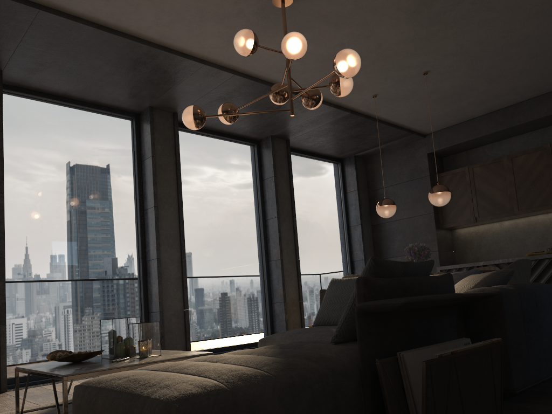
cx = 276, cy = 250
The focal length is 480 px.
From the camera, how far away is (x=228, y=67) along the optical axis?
16.2 ft

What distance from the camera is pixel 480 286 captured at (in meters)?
2.86

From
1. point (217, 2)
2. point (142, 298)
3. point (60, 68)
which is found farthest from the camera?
point (142, 298)

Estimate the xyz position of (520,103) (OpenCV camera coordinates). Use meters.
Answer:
(3.33, -2.01, 6.48)

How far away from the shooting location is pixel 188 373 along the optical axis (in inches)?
69.9

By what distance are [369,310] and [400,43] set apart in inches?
145

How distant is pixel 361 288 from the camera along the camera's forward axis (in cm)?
210

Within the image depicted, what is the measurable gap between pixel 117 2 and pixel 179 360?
2857 millimetres

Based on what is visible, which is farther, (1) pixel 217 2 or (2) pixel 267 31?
(2) pixel 267 31

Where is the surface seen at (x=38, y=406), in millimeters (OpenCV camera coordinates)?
(-1639, 1074, 3286)

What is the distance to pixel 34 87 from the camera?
4925mm

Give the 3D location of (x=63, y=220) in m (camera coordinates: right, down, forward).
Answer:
(-2.25, -0.32, 5.05)

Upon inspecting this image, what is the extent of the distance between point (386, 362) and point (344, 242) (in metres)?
6.33

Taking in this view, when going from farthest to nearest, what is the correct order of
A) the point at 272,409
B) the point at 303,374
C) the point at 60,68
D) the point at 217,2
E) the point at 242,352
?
the point at 60,68
the point at 217,2
the point at 242,352
the point at 303,374
the point at 272,409

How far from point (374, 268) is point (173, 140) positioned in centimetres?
420

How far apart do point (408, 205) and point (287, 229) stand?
2.21 meters

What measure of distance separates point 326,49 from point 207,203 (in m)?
2.54

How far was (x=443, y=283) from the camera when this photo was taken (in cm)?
246

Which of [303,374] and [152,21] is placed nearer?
[303,374]

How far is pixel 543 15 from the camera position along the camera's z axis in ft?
14.5

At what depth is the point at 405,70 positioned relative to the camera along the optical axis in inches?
209

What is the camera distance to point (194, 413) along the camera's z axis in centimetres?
144

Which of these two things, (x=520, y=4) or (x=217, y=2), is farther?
(x=520, y=4)
